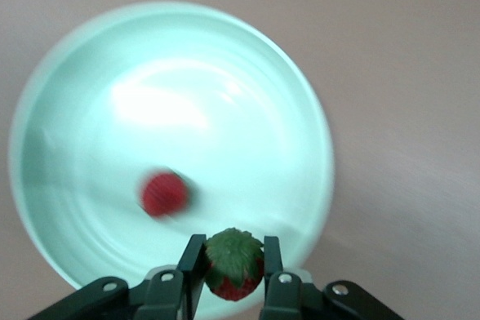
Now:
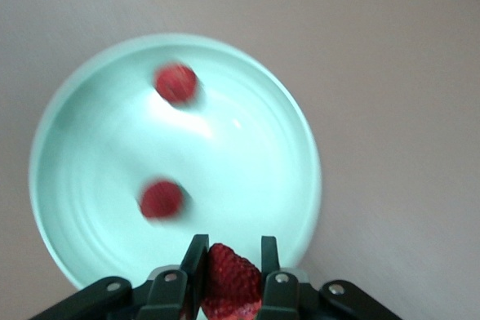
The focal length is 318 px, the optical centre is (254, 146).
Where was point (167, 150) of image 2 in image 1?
[157, 143]
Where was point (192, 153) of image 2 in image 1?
[183, 137]
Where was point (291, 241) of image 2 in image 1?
[318, 188]
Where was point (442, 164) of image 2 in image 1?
[450, 51]
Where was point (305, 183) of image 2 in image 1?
[311, 122]
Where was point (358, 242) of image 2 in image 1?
[390, 165]
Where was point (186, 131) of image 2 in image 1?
[168, 116]
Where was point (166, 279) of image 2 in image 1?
on the gripper
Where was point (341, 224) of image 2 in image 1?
[365, 153]
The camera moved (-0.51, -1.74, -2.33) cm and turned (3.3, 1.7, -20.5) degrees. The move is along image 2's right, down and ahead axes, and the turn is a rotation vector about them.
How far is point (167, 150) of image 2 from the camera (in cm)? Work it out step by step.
Same point in image 1: (157, 143)
Lens distortion: small
With the camera's turn undone = (157, 143) rotated by (-3.3, -1.7, 20.5) degrees = (151, 125)
Shift in y = 125 - 150 = -25 px
Pixels from centre = 125 - 146 = -21 px
Depth = (focal length · move down - pixels from centre · move ahead) / shift = (318 · (-1.74) - (-21) · (-2.33)) / (-25) = (-553.32 - 48.93) / (-25) = -602.25 / (-25) = 24.1 cm
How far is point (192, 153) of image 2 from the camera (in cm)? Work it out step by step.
Same point in image 1: (183, 137)
Lens distortion: small
With the camera's turn undone = (183, 137) rotated by (-3.3, -1.7, 20.5) degrees = (178, 129)
Shift in y = 129 - 153 = -24 px
Pixels from centre = 129 - 146 = -17 px
Depth = (focal length · move down - pixels from centre · move ahead) / shift = (318 · (-1.74) - (-17) · (-2.33)) / (-24) = (-553.32 - 39.61) / (-24) = -592.93 / (-24) = 24.7 cm
